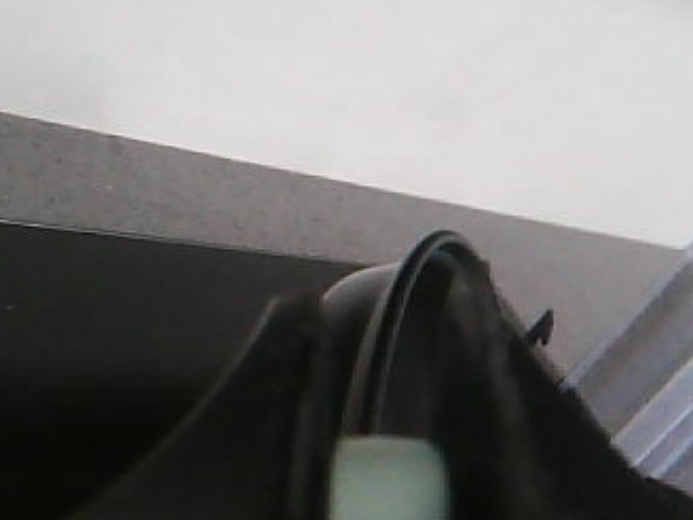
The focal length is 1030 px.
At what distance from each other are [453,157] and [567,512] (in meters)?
0.781

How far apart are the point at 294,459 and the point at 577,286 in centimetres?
86.5

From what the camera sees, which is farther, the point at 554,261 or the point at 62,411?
the point at 554,261

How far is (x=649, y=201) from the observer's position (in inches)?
42.04

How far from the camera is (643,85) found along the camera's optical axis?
893mm

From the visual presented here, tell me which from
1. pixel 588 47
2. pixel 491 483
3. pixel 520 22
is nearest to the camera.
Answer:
pixel 491 483

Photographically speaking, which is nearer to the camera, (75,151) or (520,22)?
(75,151)

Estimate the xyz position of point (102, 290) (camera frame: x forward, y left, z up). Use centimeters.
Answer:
(54.7, 12.5, -1.5)

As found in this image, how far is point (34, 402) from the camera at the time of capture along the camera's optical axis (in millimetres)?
459

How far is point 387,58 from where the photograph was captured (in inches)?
28.28

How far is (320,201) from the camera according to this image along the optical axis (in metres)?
0.772

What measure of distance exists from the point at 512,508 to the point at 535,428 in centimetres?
1.2

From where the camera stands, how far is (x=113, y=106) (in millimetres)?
643

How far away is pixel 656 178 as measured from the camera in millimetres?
1035

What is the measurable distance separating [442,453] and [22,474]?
35.8 cm

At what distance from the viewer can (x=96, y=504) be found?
0.249 ft

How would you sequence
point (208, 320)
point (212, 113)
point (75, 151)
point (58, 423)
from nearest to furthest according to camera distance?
point (58, 423)
point (208, 320)
point (75, 151)
point (212, 113)

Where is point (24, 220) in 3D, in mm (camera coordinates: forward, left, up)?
(556, 168, 21)

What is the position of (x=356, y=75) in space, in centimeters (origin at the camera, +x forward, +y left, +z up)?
(71.8, -0.6, 12.9)

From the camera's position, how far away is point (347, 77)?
0.715 m

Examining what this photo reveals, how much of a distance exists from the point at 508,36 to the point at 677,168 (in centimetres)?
36.3

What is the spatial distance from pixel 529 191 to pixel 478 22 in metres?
0.249

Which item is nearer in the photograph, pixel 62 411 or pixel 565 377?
pixel 62 411
